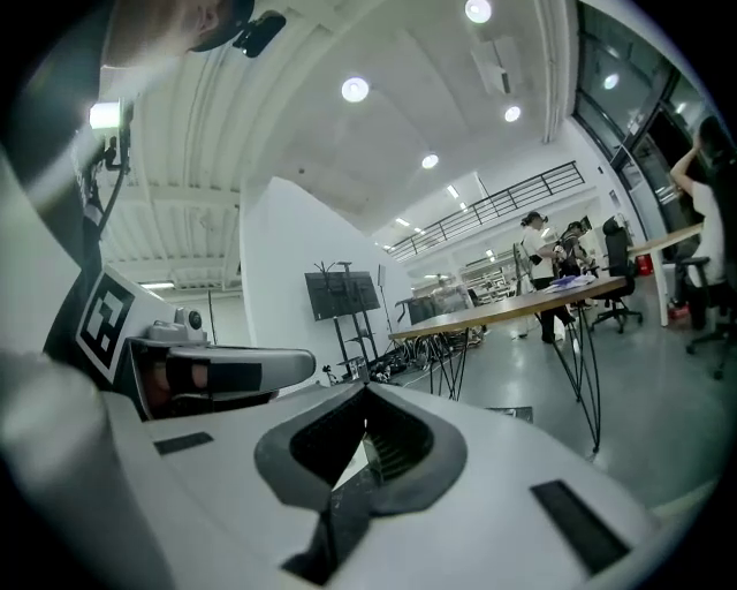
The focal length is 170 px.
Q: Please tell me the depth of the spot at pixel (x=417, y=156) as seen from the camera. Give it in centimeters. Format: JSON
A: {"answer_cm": 454.5}
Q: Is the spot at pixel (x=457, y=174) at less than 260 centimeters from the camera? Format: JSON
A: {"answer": false}
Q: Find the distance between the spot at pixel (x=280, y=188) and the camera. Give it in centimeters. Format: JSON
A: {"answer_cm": 248.2}
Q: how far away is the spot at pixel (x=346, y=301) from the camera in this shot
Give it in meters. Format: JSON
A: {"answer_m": 2.571}
